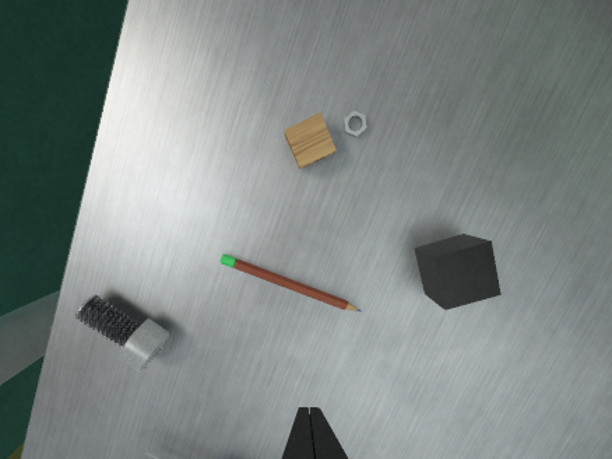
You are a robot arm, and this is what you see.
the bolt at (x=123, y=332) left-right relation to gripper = Left
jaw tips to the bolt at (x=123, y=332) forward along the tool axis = 7.5 centimetres
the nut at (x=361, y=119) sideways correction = Right by 3.5 centimetres
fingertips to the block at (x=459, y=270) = 12.1 centimetres
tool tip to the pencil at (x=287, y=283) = 9.7 centimetres
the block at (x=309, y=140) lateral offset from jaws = Right by 0.3 centimetres
